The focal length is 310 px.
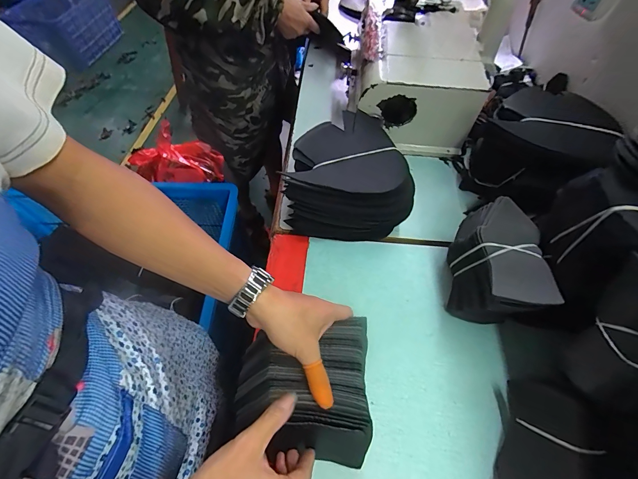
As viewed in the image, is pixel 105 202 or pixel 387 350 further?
pixel 387 350

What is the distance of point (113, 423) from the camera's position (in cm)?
26.2

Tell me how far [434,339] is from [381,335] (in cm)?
7.4

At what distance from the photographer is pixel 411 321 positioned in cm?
45.0

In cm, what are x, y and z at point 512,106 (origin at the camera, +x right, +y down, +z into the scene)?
(31.5, -21.6, 50.9)

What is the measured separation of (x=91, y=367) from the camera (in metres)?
0.27

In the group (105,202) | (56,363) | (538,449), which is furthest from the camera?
(538,449)

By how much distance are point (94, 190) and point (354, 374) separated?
1.030ft

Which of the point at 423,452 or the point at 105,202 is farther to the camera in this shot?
the point at 423,452

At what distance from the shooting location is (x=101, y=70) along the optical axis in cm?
206.9

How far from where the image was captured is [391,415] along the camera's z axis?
38.1 centimetres

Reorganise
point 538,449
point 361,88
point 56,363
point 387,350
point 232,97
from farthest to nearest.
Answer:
point 232,97
point 361,88
point 387,350
point 538,449
point 56,363

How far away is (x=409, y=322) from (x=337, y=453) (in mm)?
189

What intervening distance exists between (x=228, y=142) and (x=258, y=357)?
74.8cm

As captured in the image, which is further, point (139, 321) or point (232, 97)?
point (232, 97)

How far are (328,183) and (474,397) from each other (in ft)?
1.11

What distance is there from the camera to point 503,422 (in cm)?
37.8

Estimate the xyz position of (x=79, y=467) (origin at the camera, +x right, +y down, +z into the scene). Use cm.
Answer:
(-18.0, 17.2, 23.5)

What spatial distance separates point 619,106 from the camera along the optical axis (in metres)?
0.71

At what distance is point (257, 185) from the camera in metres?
1.55

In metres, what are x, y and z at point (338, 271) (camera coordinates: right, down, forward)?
(0.030, 0.050, 0.494)

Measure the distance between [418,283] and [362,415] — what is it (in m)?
0.22

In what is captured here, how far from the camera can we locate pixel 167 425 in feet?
1.11
